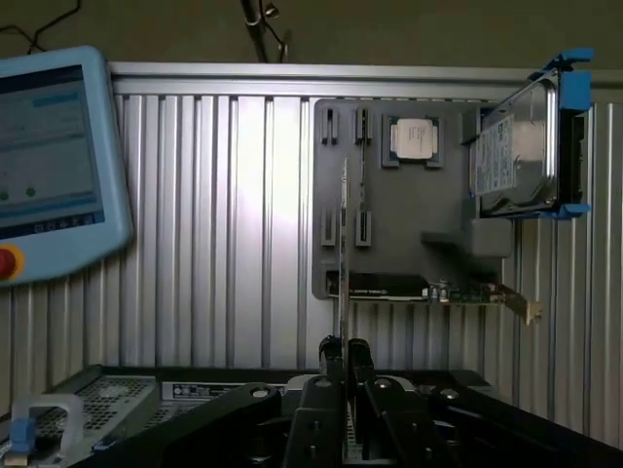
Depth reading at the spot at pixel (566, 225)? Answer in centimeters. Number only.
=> 42.3
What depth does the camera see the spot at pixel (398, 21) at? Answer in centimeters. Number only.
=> 127.5
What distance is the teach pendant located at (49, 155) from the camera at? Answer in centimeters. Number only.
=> 38.5
